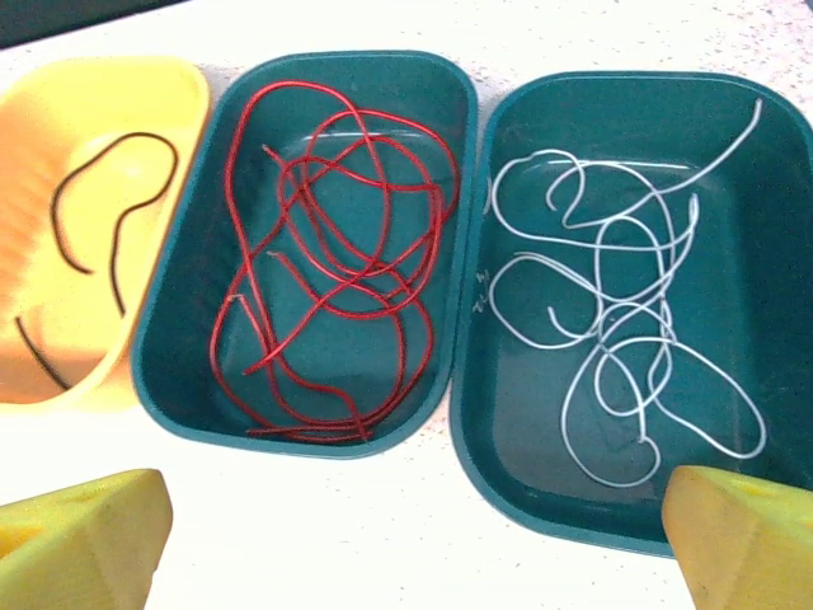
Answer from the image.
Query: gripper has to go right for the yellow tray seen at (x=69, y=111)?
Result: no
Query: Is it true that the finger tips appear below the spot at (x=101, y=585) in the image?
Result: No.
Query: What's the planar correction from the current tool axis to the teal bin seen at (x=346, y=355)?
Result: Go 4.0 centimetres left and 8.5 centimetres down.
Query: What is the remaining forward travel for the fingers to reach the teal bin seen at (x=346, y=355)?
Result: I'd say 19.0 centimetres.
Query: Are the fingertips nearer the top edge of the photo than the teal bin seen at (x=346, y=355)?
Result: No.
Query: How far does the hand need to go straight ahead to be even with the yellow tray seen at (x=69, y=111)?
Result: Something like 32.8 centimetres.
